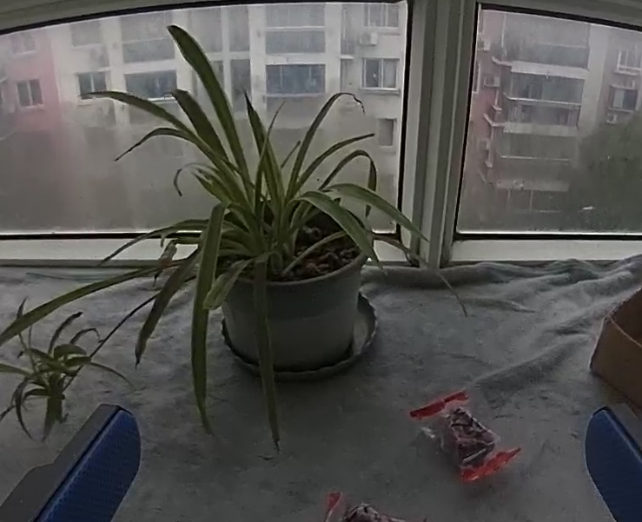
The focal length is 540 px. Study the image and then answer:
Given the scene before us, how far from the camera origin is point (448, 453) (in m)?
0.387

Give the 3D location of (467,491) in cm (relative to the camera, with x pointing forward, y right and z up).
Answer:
(36.2, 10.7, -17.3)

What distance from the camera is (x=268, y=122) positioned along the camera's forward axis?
0.569 metres

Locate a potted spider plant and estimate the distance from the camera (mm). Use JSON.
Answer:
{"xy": [286, 284], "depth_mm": 402}

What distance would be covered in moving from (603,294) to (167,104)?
1.777ft

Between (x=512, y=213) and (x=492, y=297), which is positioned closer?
(x=492, y=297)

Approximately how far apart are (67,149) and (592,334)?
63.7 cm

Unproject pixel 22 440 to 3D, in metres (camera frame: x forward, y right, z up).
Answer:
(0.398, -0.264, -0.156)

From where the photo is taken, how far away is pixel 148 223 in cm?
64.5

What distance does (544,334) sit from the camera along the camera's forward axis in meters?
0.506

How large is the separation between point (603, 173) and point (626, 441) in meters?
0.594

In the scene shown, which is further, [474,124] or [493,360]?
[474,124]

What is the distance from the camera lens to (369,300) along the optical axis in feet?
1.865

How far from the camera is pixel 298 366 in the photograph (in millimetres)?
463

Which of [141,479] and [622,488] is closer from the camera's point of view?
[622,488]

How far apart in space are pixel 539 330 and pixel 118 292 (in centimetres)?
46.3

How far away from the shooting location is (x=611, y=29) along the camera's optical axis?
489 mm

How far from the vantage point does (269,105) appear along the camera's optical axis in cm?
55.9
